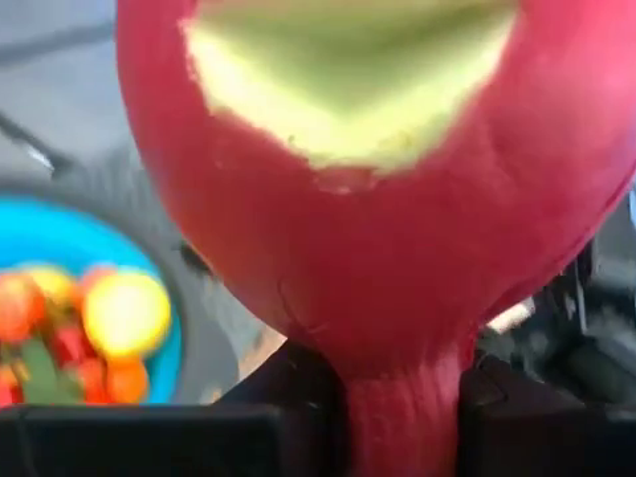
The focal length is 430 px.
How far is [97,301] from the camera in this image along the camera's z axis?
21.1 centimetres

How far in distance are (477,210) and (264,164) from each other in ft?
0.099

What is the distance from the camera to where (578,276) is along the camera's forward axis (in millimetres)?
328

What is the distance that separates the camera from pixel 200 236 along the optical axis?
0.070m

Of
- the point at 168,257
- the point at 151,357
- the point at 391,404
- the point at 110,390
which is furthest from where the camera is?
the point at 168,257

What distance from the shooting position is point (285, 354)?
2.89 inches

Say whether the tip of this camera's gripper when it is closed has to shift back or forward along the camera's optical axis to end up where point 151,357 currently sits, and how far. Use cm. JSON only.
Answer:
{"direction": "forward", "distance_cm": 11.6}

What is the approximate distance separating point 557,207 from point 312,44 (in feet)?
0.139

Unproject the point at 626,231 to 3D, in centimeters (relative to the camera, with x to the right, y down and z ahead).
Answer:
(25.8, -0.6, 34.8)

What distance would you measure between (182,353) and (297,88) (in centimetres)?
18.8

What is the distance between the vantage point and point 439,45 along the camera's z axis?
0.188ft

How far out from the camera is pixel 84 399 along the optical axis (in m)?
0.193

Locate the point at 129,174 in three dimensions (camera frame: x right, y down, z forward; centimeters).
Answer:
(-16.6, -5.7, 38.3)

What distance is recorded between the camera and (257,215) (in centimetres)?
6.3

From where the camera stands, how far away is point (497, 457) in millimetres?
51

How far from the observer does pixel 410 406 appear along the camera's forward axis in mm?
64

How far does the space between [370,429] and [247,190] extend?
0.132 feet

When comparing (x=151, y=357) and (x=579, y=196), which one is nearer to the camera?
(x=579, y=196)

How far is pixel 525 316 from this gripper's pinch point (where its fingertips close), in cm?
30.2

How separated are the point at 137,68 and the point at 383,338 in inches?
2.24

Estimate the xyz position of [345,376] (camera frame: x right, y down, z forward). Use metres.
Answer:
(0.004, 0.022, 0.067)

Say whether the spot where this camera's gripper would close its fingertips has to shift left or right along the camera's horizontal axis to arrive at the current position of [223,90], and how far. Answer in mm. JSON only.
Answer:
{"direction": "left", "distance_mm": 28}

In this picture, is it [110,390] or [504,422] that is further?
[110,390]

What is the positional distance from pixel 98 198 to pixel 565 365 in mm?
362

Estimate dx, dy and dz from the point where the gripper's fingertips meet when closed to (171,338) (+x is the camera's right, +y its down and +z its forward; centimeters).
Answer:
(-9.1, 3.2, 11.8)

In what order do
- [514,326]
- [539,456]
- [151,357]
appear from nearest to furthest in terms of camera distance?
[539,456] < [151,357] < [514,326]
